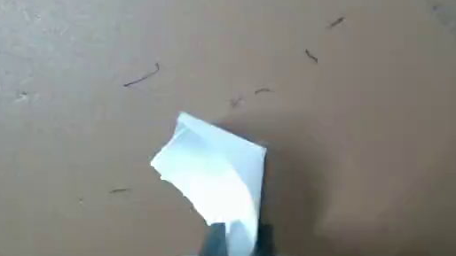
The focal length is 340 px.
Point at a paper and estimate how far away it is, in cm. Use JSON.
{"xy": [214, 166], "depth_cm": 15.9}
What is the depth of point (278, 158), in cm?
16.8
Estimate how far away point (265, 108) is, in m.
0.17
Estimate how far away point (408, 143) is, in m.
0.16
